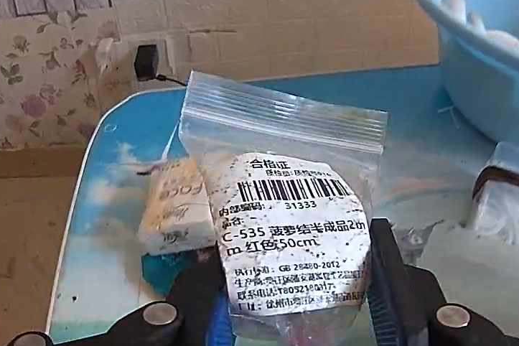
Compared with the small white pack, the white barcode label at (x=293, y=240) sits to the right in the photo.
Pushing the small white pack to the white barcode label moves it, in depth from the camera, closer
